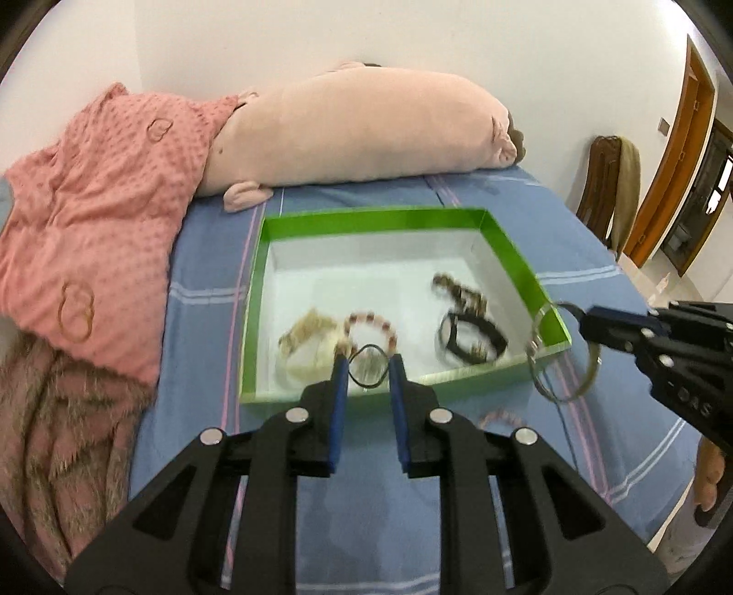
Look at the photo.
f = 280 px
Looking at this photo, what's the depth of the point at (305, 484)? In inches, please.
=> around 7.4in
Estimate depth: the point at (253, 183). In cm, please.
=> around 41.8cm
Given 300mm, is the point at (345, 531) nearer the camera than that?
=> yes
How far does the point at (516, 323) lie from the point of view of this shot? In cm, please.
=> around 28.7cm
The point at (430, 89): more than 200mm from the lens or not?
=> yes
